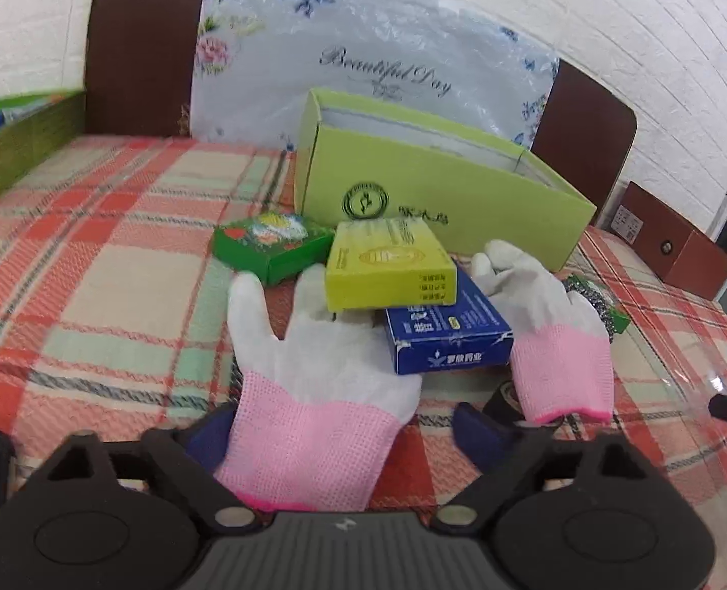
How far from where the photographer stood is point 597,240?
1.647ft

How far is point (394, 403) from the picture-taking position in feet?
0.497

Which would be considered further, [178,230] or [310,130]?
[310,130]

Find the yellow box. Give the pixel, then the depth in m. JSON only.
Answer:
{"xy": [388, 264], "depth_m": 0.189}

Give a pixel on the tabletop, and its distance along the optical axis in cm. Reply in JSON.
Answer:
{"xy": [97, 297], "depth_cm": 18.1}

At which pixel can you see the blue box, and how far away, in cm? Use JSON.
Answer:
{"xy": [444, 327], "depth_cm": 16.7}

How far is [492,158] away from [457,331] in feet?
1.127

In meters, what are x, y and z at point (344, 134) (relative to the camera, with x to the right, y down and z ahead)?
(-0.012, -0.111, 0.242)

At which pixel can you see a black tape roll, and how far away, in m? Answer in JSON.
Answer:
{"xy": [502, 403], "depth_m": 0.184}

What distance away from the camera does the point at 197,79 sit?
37.6cm

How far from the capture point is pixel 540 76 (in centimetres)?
42.6

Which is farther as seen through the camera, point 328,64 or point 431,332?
point 328,64

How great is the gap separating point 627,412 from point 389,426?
215 millimetres

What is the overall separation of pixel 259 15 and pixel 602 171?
572 mm

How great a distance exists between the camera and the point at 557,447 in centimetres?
8.2

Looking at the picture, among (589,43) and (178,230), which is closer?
(178,230)

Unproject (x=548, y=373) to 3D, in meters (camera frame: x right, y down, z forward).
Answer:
(0.096, 0.039, 0.175)

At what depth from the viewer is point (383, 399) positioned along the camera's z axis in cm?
15.2

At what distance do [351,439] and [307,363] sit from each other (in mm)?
47

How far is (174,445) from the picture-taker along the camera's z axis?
0.079 metres

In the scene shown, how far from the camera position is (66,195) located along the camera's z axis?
0.251 m
